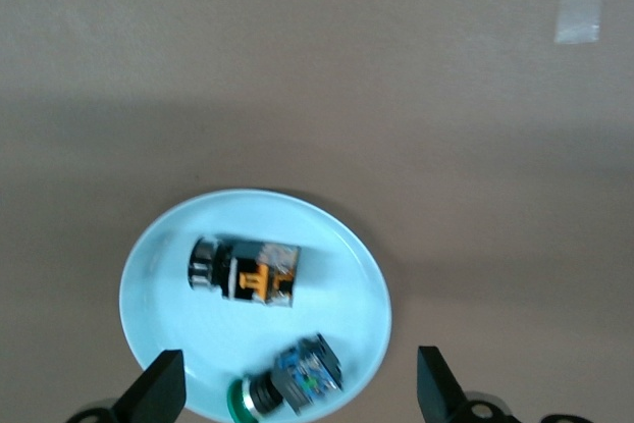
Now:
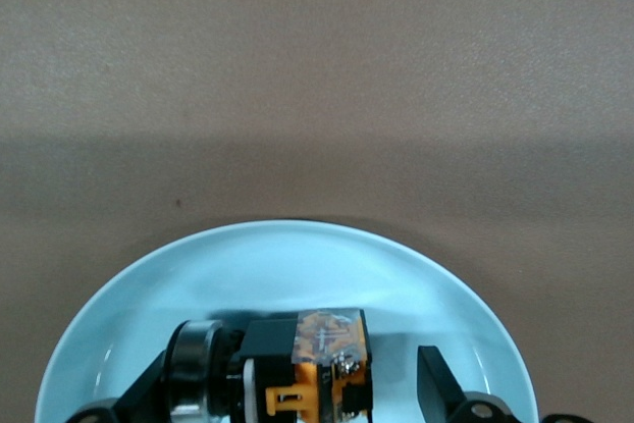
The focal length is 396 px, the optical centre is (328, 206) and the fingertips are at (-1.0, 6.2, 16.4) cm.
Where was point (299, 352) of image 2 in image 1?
[260, 260]
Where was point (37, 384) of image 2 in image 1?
[121, 268]
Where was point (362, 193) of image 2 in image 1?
[305, 177]
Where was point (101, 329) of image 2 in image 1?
[157, 240]
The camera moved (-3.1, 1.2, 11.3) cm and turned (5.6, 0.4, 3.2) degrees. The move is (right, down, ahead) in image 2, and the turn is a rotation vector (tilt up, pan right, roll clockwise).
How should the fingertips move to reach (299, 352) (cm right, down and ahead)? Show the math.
Same point in image 1: (260, 260)
Lens distortion: small
With the camera's turn undone = (260, 260) rotated by (-5.6, -0.4, -3.2) degrees = (260, 304)
Disparity in y = 304 − 352 = -48 px
Pixels from centre = 304 − 206 = 98 px
Depth = (focal length × move down − pixels from centre × move ahead) / disparity = (396 × 1.2 − 98 × 11.3) / (-48) = (475.2 − 1107.4) / (-48) = -632.2 / (-48) = 13.2 cm
Right of the camera = (x − centre x) × depth / focal length = (299 − 328) × 13.2 / 396 = -1.0 cm
Down from the camera = (y − centre y) × depth / focal length = (352 − 206) × 13.2 / 396 = 4.9 cm
From the fingertips = (right, down, depth) − fingertips = (-1.0, 4.9, 13.2) − (-1.0, 6.2, 16.4) = (0.0, -1.3, -3.2) cm
Would the fingertips close on that exact spot? maybe
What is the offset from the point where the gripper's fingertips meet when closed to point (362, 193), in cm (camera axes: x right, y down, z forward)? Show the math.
Same point in image 1: (305, 177)
Lens distortion: small
With the camera's turn undone = (305, 177) rotated by (-5.6, -0.4, -3.2) degrees = (302, 217)
Disparity in x = 302 − 362 = -60 px
Pixels from centre = 302 − 328 = -26 px
Depth = (focal length × move right − pixels from centre × move ahead) / disparity = (396 × (-3.1) − (-26) × 11.3) / (-60) = (-1227.6 − (-293.8)) / (-60) = -933.8 / (-60) = 15.6 cm
Right of the camera = (x − centre x) × depth / focal length = (362 − 328) × 15.6 / 396 = 1.3 cm
Down from the camera = (y − centre y) × depth / focal length = (193 − 206) × 15.6 / 396 = -0.5 cm
From the fingertips = (right, down, depth) − fingertips = (1.3, -0.5, 15.6) − (-1.0, 6.2, 16.4) = (2.3, -6.7, -0.8) cm
Would the fingertips close on that exact spot? no
